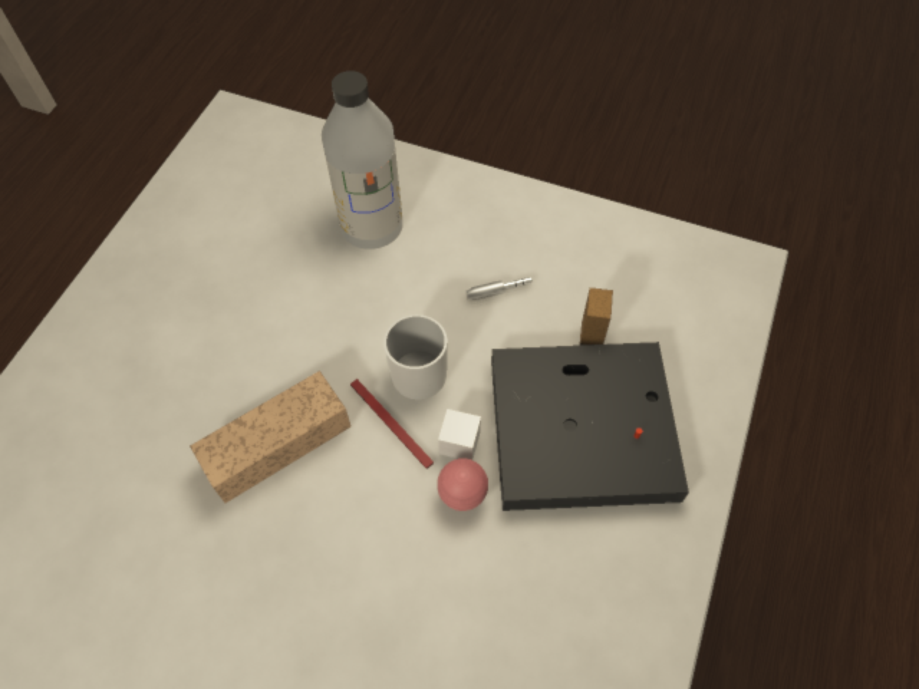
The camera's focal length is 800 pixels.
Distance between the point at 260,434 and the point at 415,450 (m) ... 0.132
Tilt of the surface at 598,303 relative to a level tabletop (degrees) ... 0
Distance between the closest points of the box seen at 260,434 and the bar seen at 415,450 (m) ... 0.021
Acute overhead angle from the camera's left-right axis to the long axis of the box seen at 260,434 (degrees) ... 35
